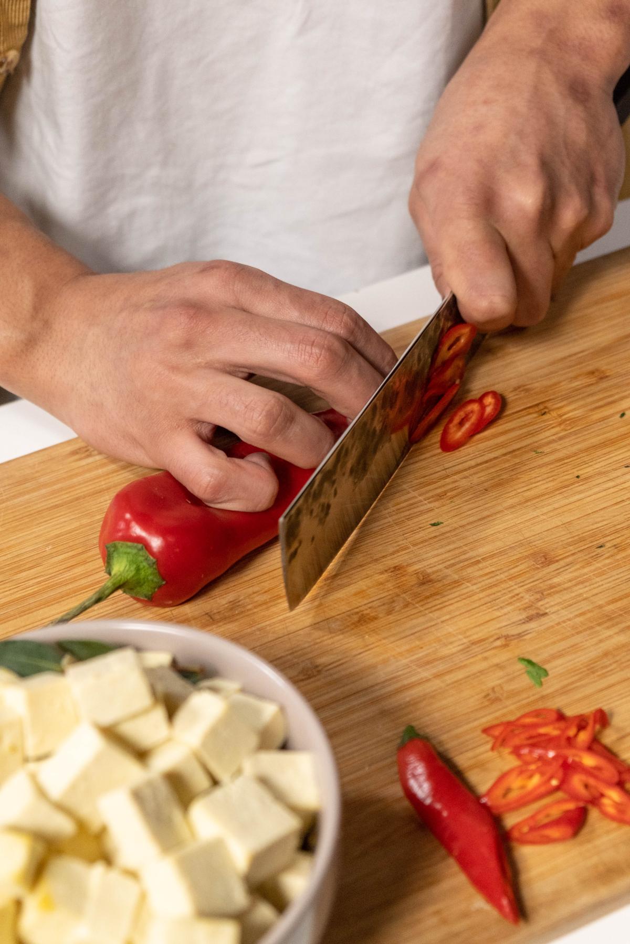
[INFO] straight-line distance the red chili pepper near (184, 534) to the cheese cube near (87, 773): 16 centimeters
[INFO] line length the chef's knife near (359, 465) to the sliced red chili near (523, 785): 16 centimeters
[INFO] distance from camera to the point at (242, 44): 75 centimeters
